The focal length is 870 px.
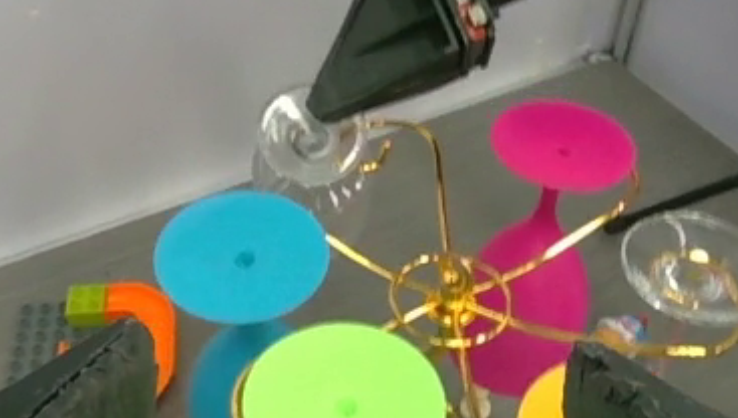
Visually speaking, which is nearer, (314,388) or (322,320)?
(314,388)

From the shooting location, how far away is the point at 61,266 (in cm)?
83.8

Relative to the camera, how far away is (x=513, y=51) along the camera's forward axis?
3.523 feet

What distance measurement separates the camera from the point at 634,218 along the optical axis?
2.820 feet

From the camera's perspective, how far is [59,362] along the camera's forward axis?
0.12 m

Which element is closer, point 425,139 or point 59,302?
point 59,302

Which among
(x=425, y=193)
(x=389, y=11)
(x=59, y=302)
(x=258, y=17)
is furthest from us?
(x=425, y=193)

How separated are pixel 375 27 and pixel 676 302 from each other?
19.7 cm

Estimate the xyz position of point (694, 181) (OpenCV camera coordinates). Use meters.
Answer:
(0.358, -0.029, 0.952)

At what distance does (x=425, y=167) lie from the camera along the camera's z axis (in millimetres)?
959

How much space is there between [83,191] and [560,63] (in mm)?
613

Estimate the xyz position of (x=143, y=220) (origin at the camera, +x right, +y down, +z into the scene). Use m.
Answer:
(-0.229, 0.012, 0.889)

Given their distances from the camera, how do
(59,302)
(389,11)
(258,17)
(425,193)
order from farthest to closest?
(425,193) → (258,17) → (59,302) → (389,11)

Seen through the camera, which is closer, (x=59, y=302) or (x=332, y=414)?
(x=332, y=414)

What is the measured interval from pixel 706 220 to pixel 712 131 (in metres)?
0.72

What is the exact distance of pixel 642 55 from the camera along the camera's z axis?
3.704ft

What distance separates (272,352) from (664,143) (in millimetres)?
779

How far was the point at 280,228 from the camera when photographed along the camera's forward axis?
0.39 m

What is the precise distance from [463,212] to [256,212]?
0.54 metres

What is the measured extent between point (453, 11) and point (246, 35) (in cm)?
47.1

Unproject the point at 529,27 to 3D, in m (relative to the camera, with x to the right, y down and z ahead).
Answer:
(0.195, -0.219, 1.062)

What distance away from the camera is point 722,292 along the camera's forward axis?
371mm

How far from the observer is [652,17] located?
1.10 m
